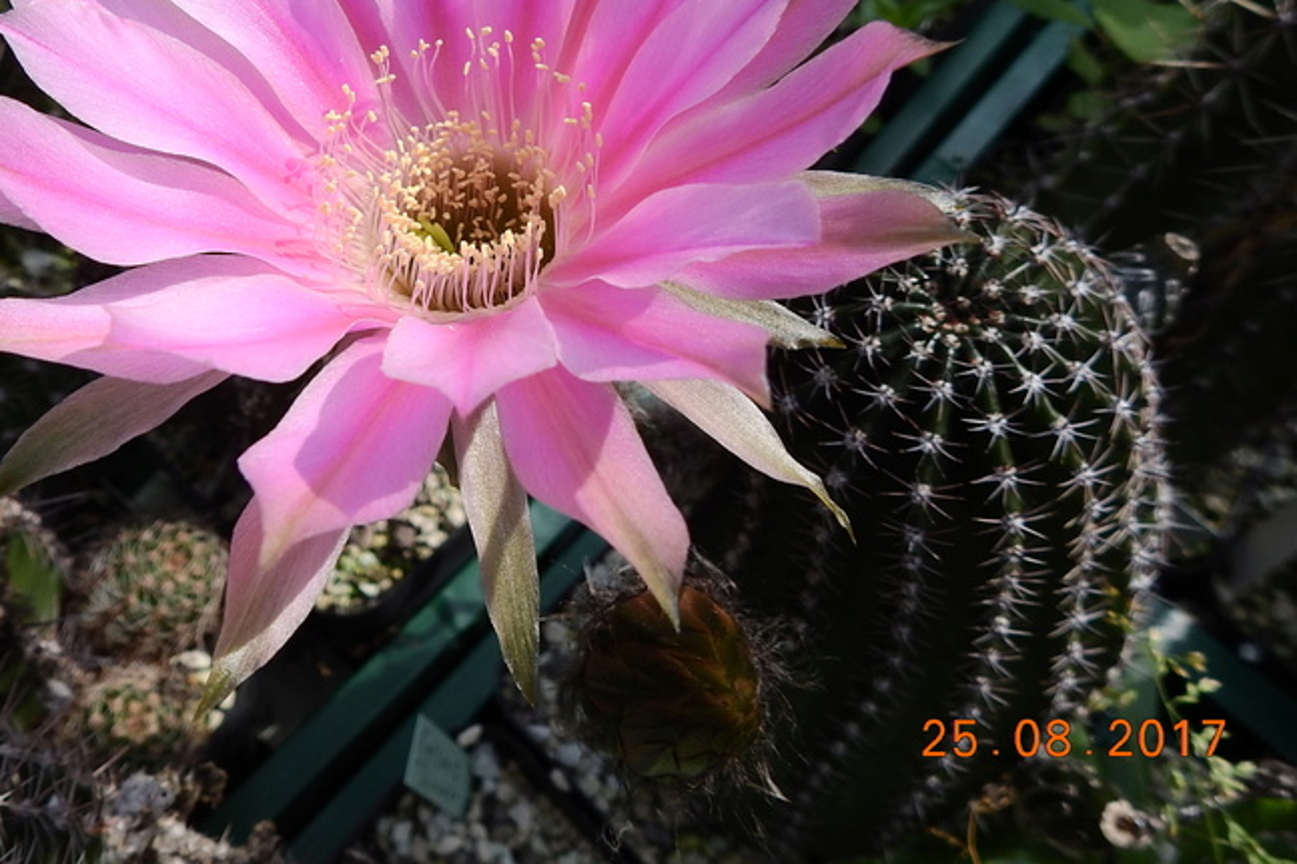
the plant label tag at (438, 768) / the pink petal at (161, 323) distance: 9.8 centimetres
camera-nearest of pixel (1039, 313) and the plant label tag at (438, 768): pixel (1039, 313)
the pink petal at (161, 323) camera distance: 12.7 centimetres
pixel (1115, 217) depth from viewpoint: 22.3 centimetres
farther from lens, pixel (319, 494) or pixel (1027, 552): pixel (1027, 552)
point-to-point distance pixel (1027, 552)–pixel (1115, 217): 8.7 centimetres
